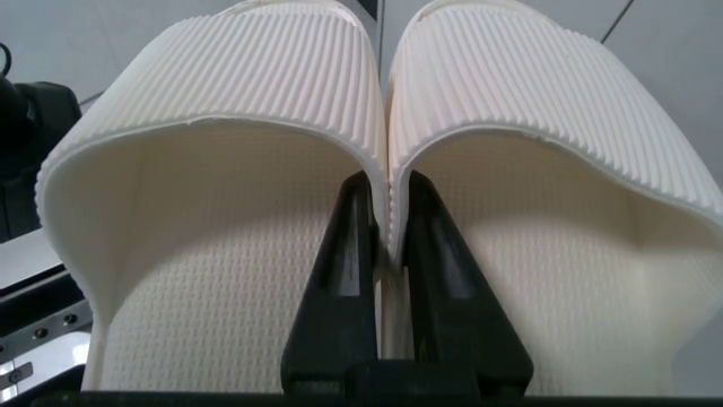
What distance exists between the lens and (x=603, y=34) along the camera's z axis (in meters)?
0.267

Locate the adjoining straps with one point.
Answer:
[384, 147]
